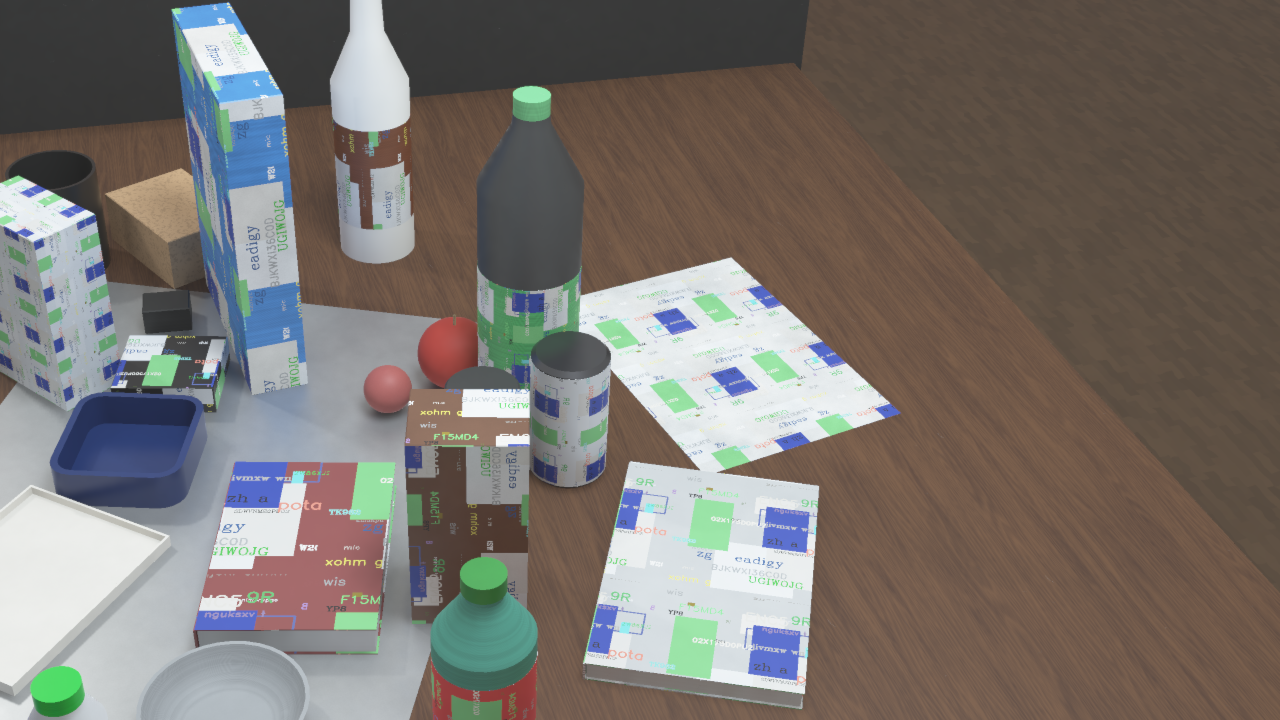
Along the camera's viewing axis, the box at 175,367 is 1.38 m out.
The can at 569,408 is at a depth of 1.27 m.
Between the spot at 87,195 and the spot at 138,549, the one lying at greater depth is the spot at 87,195.
The spot at 743,160 sits 1.82 m from the camera.
Depth-wise, of the bottle at 527,239 and the spot at 638,294, the nearer is the bottle at 527,239.
The estimated depth of the spot at 1091,615 from the camera is 1.23 m.
